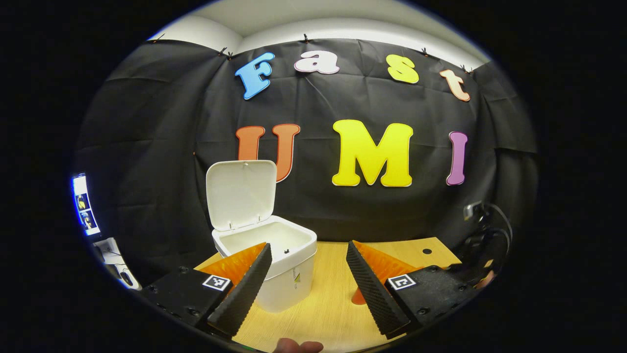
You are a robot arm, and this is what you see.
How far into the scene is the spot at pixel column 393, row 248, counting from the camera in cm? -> approximately 57.9 centimetres
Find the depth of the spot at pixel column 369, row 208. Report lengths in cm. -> approximately 61.9 centimetres
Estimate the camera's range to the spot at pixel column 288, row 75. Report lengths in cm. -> approximately 63.2 centimetres
